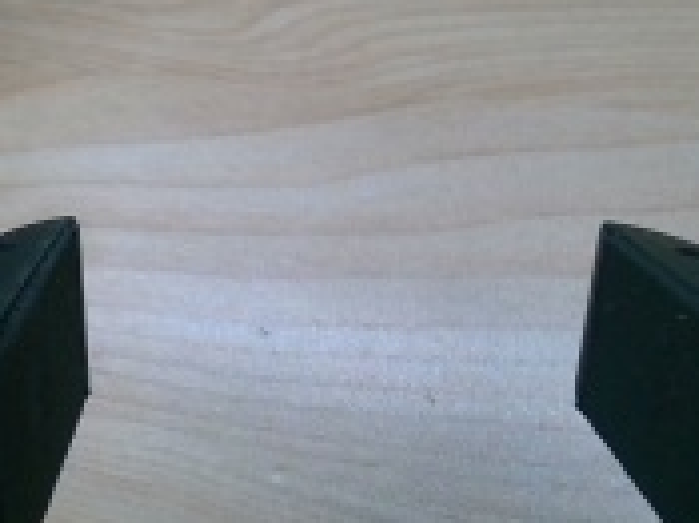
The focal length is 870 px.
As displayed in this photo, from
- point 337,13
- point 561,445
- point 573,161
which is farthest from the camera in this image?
point 337,13

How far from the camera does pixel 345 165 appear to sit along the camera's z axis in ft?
0.60

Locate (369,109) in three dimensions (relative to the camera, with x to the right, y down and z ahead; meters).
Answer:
(0.004, -0.033, 0.191)

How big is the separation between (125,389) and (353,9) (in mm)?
105

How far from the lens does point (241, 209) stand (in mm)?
181

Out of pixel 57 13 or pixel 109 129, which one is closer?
pixel 109 129

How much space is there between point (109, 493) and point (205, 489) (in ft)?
0.06

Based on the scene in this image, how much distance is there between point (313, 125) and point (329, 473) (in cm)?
7.7

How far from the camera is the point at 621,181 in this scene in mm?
174

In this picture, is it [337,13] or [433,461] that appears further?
[337,13]

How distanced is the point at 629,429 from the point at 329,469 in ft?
0.23

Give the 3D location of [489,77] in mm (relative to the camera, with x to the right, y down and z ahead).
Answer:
(30, -40, 191)

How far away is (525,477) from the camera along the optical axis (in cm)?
14.8

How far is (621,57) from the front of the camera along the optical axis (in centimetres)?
19.0

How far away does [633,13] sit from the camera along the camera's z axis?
0.642ft

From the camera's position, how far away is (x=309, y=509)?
14.9cm

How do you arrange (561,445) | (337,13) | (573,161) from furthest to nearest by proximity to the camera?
(337,13) → (573,161) → (561,445)

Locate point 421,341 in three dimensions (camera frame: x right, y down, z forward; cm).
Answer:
(1.3, 1.5, 16.2)

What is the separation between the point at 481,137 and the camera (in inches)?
7.23

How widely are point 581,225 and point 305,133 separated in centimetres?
6.1

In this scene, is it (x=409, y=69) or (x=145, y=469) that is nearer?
(x=145, y=469)

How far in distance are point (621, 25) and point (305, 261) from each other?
87 mm

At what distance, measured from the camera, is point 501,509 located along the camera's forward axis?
146 millimetres
